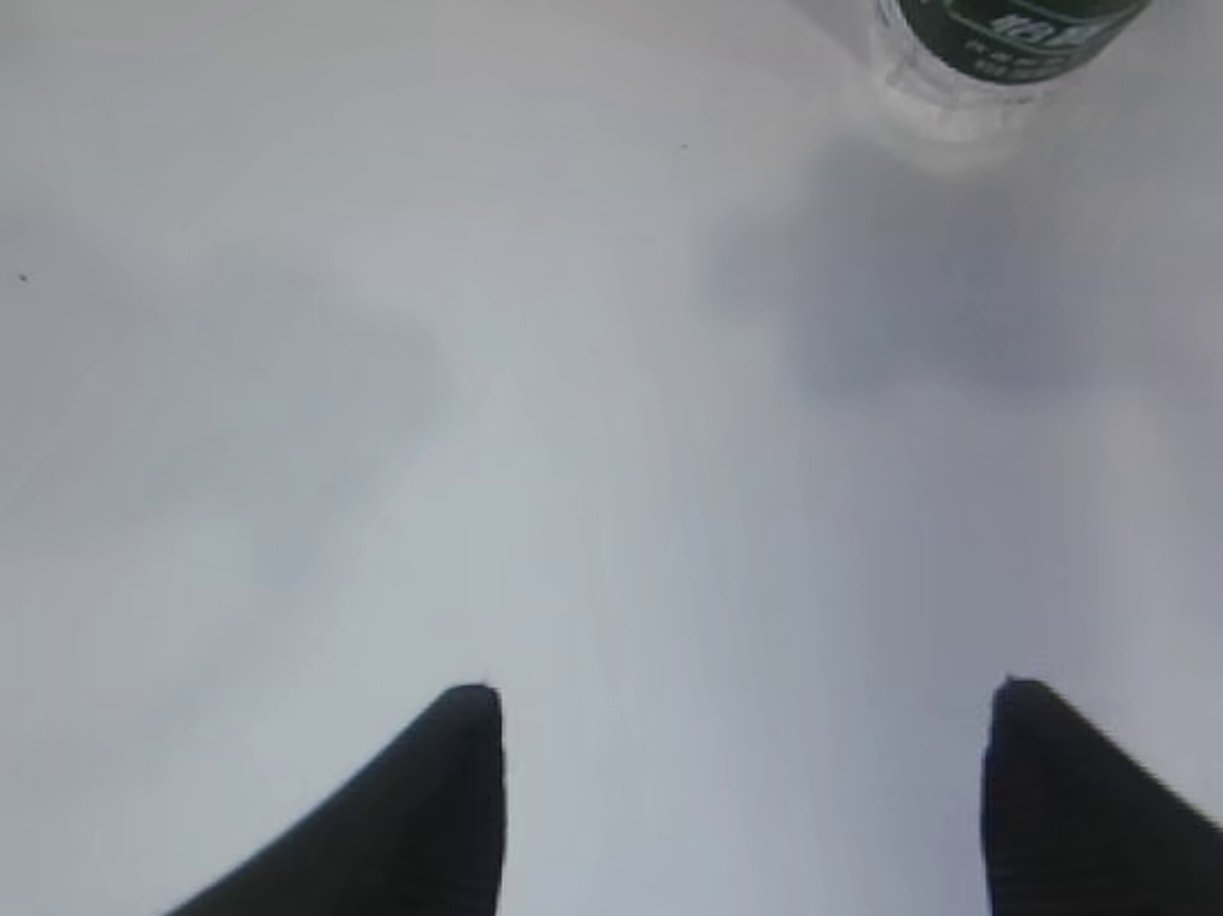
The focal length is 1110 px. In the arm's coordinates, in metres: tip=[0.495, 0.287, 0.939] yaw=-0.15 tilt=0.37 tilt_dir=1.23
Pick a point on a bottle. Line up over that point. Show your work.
Bottle: pixel (995, 32)
Spot straight below the gripper: (688, 597)
Offset right in the picture ≈ 0.058 m
Offset up in the picture ≈ 0.120 m
Picture right, in the arm's axes = (cos(yaw), sin(yaw)) = (cos(-0.15), sin(-0.15)) = (0.989, -0.149)
Picture up, in the arm's axes = (-sin(yaw), cos(yaw)) = (0.149, 0.989)
Move = offset right × picture right + offset up × picture up = 0.058 × (0.989, -0.149) + 0.120 × (0.149, 0.989) = (0.075, 0.110) m
Goal = tip + move = (0.495, 0.287) + (0.075, 0.110) = (0.570, 0.397) m
Distance to move = √(0.075² + 0.110²) = 0.133 m
Lined up before moving (within 0.02 m)? 0.133 ≥ 0.02, so no
